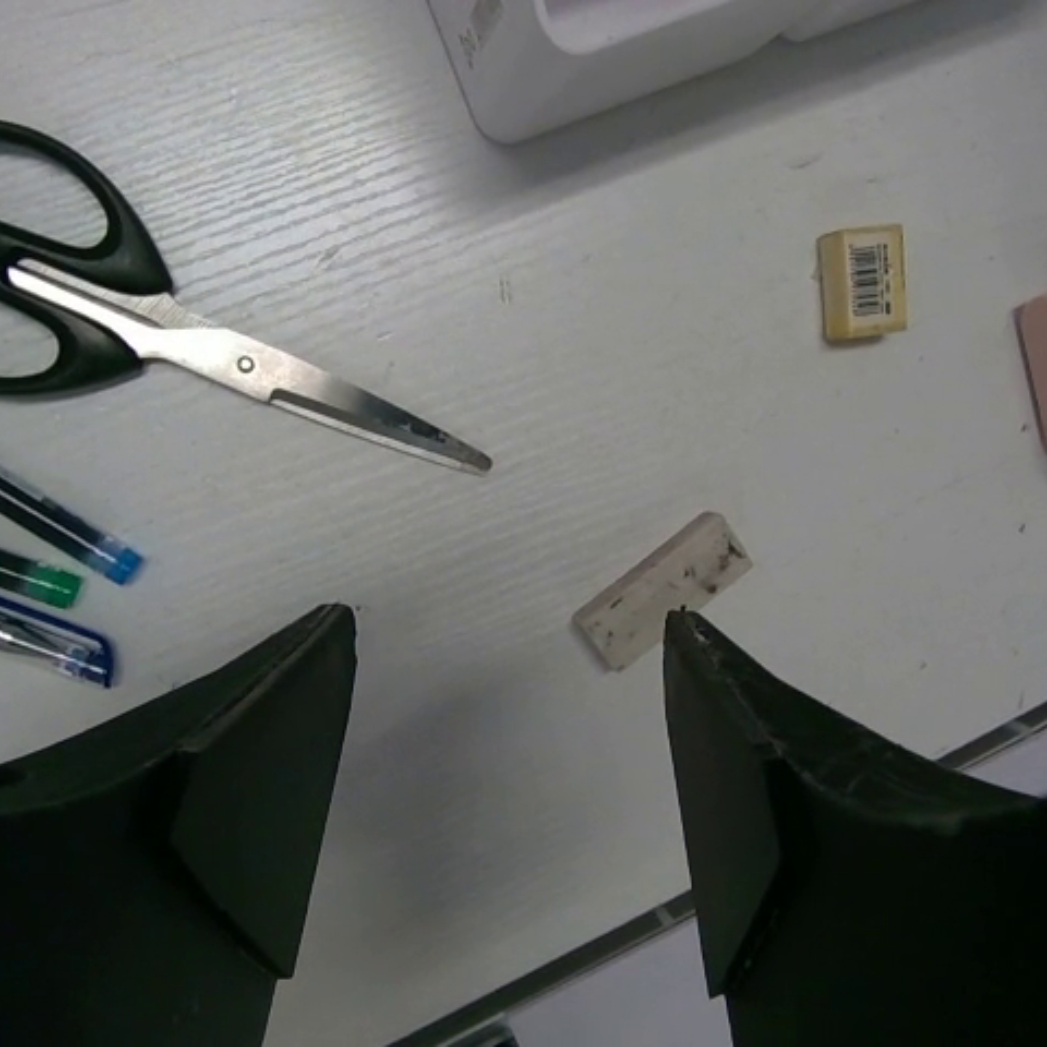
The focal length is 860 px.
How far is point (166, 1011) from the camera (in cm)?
8.0
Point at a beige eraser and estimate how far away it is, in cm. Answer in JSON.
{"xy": [860, 260], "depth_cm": 25.6}
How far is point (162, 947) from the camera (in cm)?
7.6
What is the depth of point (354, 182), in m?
0.229
